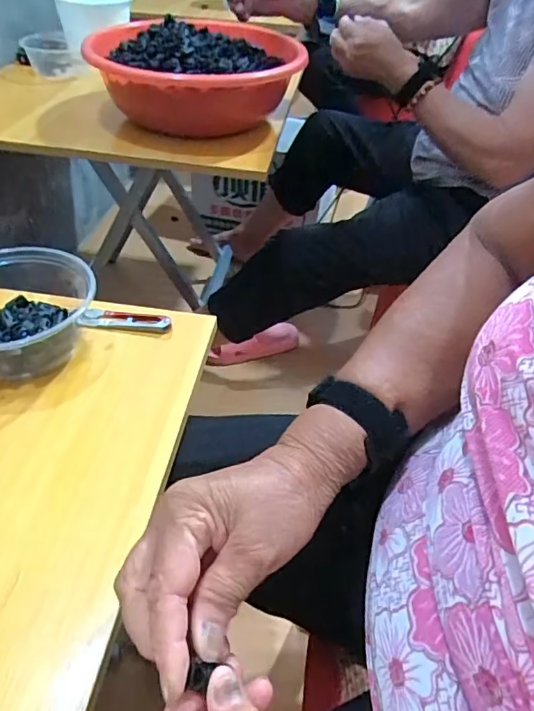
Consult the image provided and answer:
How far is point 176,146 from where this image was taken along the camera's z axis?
82.2cm

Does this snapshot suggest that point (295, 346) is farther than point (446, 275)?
Yes

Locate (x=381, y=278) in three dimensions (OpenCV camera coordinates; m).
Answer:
(0.204, -0.138, 0.956)

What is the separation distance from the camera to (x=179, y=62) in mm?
756

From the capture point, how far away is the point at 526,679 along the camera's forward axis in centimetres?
19.1

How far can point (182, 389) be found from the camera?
1.434 ft

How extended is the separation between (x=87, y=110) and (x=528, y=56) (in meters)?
0.701

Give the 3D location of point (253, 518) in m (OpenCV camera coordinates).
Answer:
(-0.007, 0.083, 0.267)

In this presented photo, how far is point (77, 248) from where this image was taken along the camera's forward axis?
1363 millimetres

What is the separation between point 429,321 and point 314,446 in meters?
0.110

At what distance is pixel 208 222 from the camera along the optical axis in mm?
1572

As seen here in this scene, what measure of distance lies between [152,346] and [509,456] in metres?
0.338

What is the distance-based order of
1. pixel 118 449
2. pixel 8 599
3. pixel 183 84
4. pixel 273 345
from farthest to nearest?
pixel 273 345
pixel 183 84
pixel 118 449
pixel 8 599

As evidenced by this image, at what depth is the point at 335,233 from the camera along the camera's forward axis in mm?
926

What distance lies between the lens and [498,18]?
2.829 ft

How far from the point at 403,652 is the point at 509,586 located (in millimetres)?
75

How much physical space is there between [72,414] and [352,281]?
0.660 metres

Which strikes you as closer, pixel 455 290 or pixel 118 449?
pixel 455 290

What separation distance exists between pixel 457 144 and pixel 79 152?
575 mm

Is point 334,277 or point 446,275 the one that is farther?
point 334,277

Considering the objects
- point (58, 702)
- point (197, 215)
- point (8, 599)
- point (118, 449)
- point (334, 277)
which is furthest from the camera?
point (197, 215)

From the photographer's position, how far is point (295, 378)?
117.2 centimetres

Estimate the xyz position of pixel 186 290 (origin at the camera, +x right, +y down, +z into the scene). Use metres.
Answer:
(-0.180, -0.146, 1.173)
